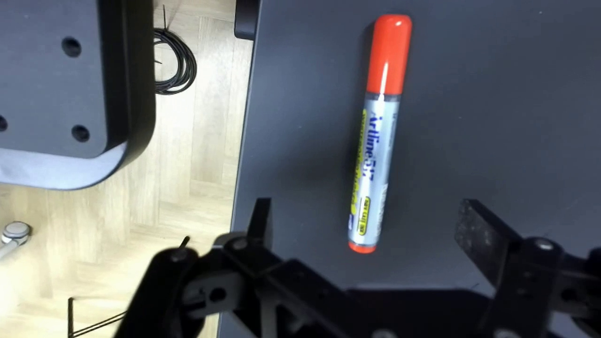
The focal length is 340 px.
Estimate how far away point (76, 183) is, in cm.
14.9
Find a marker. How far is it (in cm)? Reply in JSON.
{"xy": [393, 25], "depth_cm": 16.2}
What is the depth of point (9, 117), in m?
0.12
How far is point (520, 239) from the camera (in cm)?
12.5
